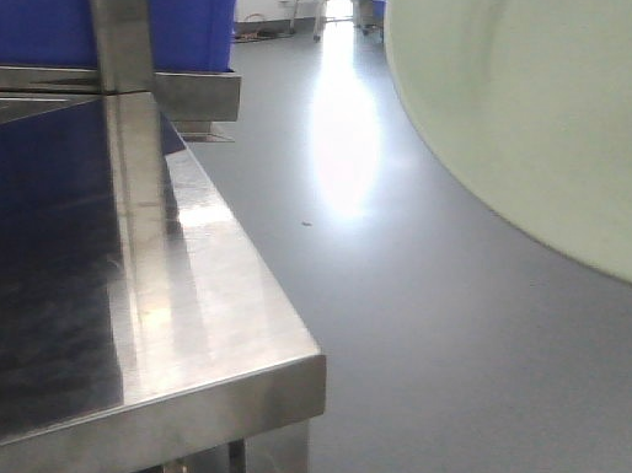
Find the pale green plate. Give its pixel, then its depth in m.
(520, 30), 0.241 m
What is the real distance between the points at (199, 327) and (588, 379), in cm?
131.2
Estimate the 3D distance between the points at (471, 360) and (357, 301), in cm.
35.4
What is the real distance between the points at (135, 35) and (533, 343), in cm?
122.3
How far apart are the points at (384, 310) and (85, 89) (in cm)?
108.7
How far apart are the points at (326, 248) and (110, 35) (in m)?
1.31
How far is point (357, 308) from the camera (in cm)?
165.4
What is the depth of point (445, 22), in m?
0.25
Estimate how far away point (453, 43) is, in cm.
24.6
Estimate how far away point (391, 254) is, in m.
1.93
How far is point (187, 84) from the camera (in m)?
0.84
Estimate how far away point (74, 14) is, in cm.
78.7
